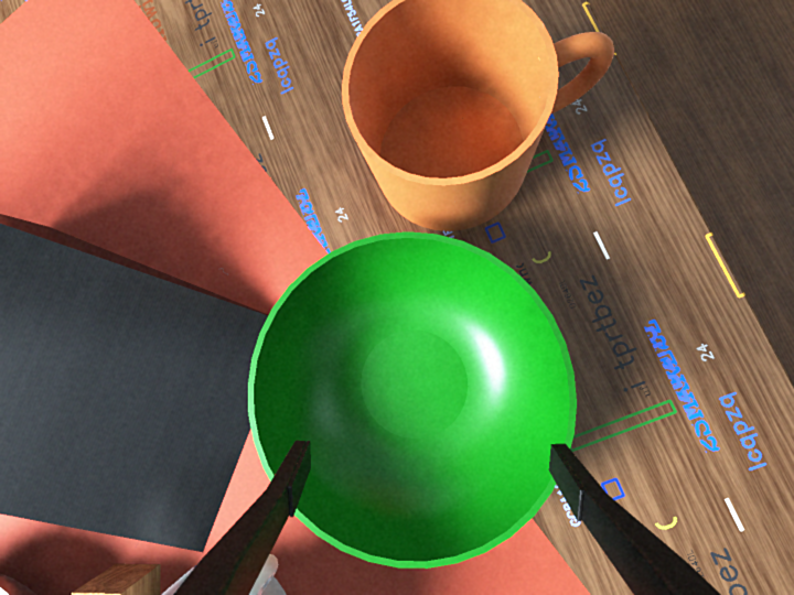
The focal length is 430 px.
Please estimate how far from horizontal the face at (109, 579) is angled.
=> 90 deg.
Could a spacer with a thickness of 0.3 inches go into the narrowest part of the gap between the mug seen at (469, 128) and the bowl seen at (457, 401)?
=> Yes.
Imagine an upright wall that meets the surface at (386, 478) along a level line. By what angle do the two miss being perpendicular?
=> 38 deg.
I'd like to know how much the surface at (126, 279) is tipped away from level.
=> 25 deg.
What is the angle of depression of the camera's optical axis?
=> 80 deg.
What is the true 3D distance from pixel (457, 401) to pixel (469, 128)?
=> 6.3 inches.
